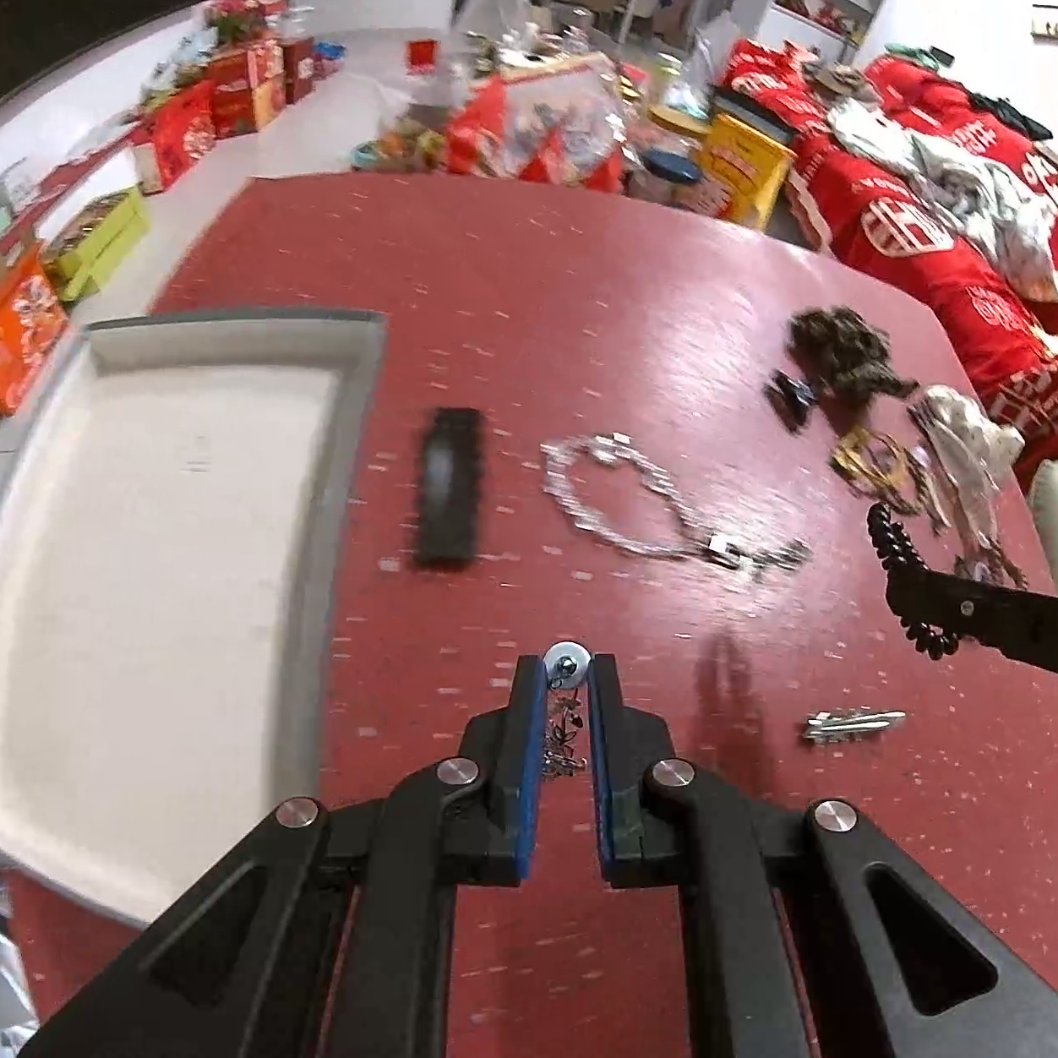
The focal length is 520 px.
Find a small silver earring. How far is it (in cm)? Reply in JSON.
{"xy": [565, 663], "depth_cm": 12.3}
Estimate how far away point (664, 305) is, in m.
0.338
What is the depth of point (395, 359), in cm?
26.9
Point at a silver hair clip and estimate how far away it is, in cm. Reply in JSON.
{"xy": [851, 725], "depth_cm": 22.1}
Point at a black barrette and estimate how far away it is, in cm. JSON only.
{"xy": [449, 500], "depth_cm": 23.2}
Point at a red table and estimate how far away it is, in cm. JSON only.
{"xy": [580, 314], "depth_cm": 31.5}
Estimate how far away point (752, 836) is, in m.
0.063
